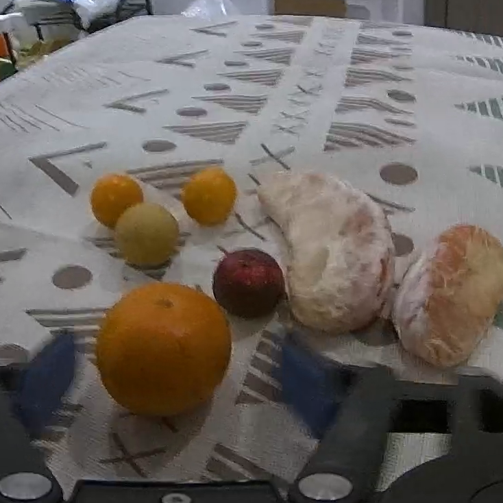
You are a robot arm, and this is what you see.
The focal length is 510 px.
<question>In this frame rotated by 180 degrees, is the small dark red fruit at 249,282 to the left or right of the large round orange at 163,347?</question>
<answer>left</answer>
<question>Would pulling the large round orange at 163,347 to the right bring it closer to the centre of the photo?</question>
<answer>yes</answer>
